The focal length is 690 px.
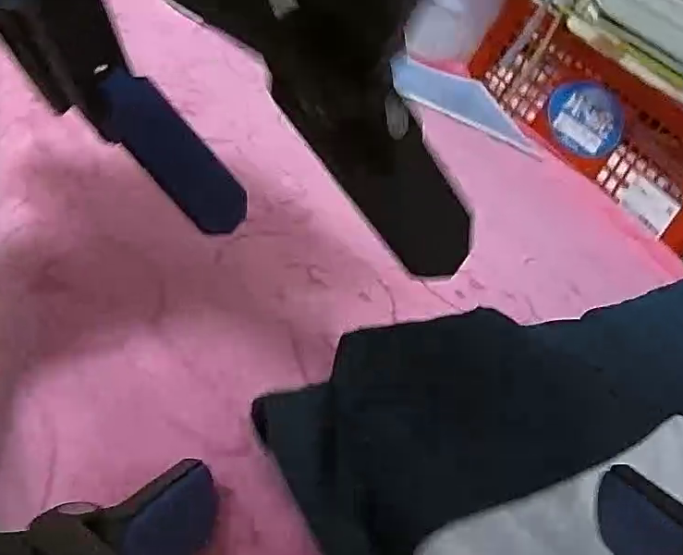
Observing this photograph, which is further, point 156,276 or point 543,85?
point 543,85

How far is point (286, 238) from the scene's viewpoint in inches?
9.41

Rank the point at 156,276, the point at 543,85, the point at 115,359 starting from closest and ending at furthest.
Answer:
the point at 115,359
the point at 156,276
the point at 543,85

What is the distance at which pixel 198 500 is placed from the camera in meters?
0.118

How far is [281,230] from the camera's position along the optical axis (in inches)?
9.53

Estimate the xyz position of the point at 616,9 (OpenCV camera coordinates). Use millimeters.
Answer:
(261, -264, 603)

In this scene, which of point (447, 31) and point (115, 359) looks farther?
point (447, 31)

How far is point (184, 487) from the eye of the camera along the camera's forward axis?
0.112m

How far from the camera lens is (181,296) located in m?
0.185

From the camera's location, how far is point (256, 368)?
17.5cm

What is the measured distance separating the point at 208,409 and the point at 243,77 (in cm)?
25.2

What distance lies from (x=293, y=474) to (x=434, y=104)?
0.477 meters

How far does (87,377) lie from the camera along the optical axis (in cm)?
14.8

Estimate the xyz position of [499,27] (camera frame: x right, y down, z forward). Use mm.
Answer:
(177, -291, 754)

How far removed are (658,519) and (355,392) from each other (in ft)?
0.227

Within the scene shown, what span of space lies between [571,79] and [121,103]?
24.00 inches

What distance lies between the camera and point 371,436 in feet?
0.472

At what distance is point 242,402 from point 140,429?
29mm

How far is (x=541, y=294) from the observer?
0.327m

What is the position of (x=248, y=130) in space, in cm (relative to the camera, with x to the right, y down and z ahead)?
(-4.2, -6.5, 30.5)

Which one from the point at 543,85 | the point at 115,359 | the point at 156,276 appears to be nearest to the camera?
the point at 115,359
